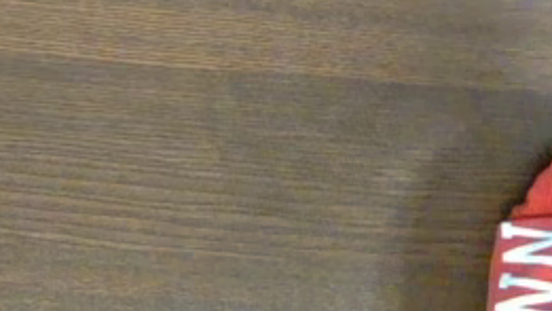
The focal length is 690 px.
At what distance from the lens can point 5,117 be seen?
0.361 metres

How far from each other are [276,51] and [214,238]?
11.5cm

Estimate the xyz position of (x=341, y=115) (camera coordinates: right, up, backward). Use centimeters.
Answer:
(3.6, 2.4, -41.5)

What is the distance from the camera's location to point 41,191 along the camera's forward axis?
361 mm

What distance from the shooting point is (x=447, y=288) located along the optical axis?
41.7cm

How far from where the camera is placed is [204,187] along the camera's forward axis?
387 millimetres

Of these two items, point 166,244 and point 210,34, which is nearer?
point 166,244

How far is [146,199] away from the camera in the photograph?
0.376 metres

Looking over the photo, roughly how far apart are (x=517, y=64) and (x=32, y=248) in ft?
1.008

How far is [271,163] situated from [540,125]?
166 millimetres

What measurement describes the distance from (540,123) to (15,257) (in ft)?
1.037

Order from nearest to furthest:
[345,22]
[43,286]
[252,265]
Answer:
[43,286], [252,265], [345,22]

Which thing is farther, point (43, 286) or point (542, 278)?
point (542, 278)

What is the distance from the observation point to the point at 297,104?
409 millimetres

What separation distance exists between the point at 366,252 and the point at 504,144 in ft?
0.353

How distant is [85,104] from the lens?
1.228 ft

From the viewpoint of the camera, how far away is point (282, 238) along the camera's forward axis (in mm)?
395

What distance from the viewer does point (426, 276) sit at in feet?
1.360

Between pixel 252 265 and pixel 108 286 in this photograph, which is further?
pixel 252 265

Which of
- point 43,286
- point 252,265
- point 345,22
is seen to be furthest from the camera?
point 345,22

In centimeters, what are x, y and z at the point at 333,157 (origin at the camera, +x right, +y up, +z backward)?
(3.0, -0.1, -41.0)

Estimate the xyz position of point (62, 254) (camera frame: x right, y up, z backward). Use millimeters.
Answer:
(-115, -54, -359)

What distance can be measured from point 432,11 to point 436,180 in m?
0.103
